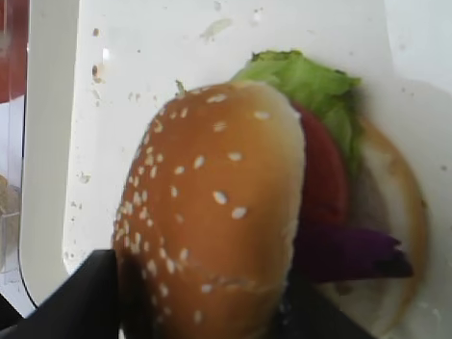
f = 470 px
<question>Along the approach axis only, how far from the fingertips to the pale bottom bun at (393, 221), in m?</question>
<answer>0.021 meters</answer>
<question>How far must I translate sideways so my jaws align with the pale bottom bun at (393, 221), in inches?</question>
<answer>2.3 inches to the right</answer>
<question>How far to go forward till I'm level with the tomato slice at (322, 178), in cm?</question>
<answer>2.2 centimeters</answer>
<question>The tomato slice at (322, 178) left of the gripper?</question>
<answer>No</answer>
